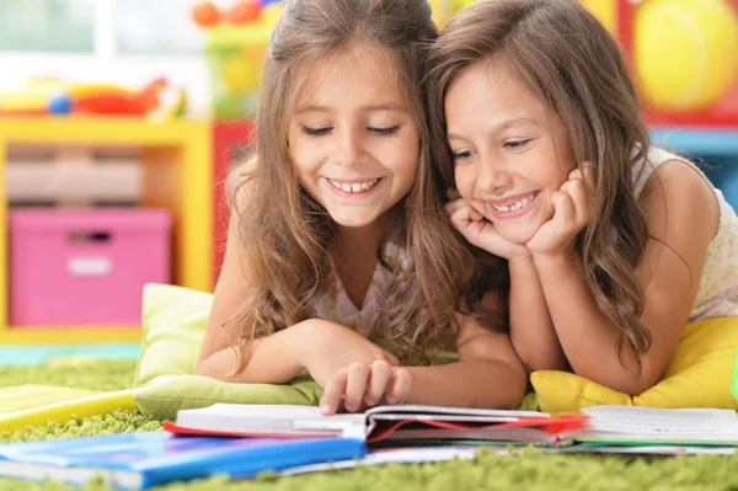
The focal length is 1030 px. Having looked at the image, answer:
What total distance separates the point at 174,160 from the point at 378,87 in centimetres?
176

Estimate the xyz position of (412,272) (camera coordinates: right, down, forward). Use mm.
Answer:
(59, 36, 1387)

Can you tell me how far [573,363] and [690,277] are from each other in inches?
7.3

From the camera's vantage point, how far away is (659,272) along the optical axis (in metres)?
1.29

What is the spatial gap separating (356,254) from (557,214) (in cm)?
36

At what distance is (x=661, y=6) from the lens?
9.55 ft

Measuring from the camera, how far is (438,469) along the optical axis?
2.76ft

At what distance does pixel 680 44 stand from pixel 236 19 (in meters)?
1.23

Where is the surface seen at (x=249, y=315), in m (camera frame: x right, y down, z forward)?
(-0.16, 0.09, 1.36)

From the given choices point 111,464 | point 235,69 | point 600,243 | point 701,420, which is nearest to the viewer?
point 111,464

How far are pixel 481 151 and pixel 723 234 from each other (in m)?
0.44

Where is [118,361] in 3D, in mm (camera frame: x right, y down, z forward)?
(-450, 208, 1856)

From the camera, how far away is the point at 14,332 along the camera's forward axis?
264 centimetres

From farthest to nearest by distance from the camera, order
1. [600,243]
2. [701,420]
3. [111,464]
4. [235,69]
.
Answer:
[235,69] → [600,243] → [701,420] → [111,464]

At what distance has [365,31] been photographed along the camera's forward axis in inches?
50.8

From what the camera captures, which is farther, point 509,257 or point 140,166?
point 140,166

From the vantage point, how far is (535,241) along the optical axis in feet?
4.06

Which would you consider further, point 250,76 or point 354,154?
point 250,76

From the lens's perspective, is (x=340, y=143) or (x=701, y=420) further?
(x=340, y=143)

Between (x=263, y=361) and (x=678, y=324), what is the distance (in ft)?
1.72

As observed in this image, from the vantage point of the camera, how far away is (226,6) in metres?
3.05

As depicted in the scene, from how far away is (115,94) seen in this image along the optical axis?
283 cm

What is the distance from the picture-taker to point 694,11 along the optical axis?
2863 mm
